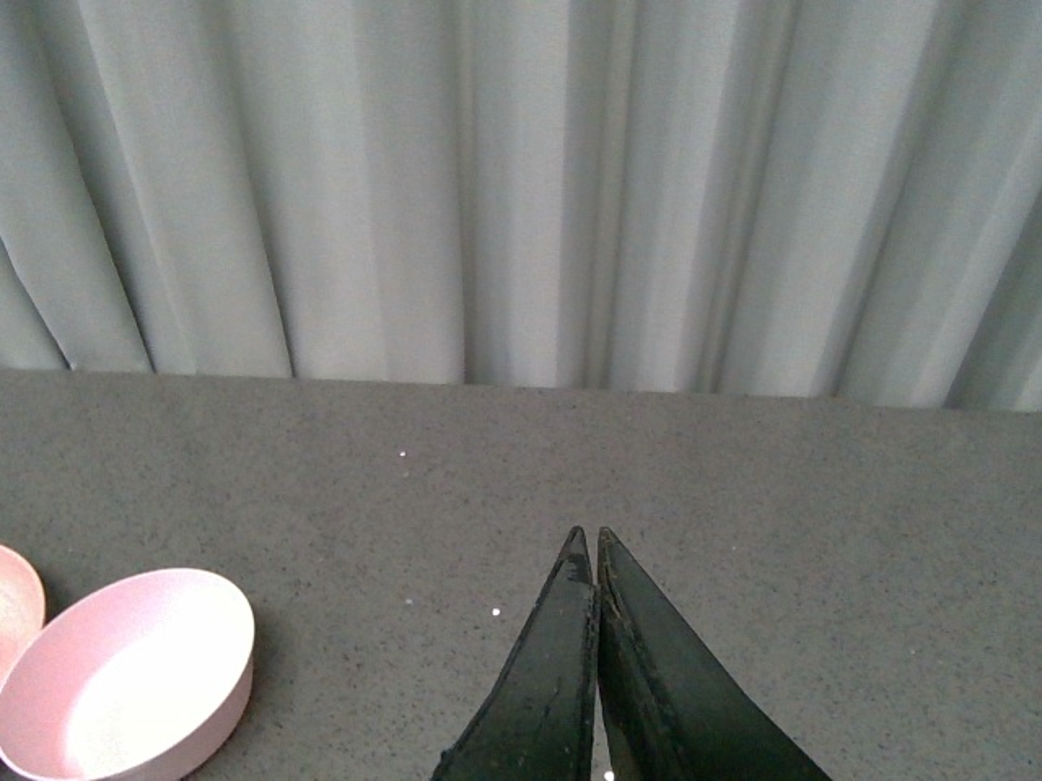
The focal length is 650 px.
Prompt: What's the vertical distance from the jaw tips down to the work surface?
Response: about 0.27 metres

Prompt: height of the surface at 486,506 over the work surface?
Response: about 0.00 metres

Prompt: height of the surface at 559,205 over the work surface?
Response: about 0.19 metres

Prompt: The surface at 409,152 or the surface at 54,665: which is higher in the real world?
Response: the surface at 409,152

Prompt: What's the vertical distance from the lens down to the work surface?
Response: about 0.35 metres

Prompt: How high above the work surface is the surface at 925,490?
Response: about 0.00 metres

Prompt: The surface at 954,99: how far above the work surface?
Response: about 0.27 metres

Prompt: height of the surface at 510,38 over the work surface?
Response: about 0.31 metres

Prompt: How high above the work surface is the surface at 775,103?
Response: about 0.27 metres

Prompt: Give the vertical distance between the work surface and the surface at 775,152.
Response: about 0.23 metres

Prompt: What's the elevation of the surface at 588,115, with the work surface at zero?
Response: about 0.26 metres

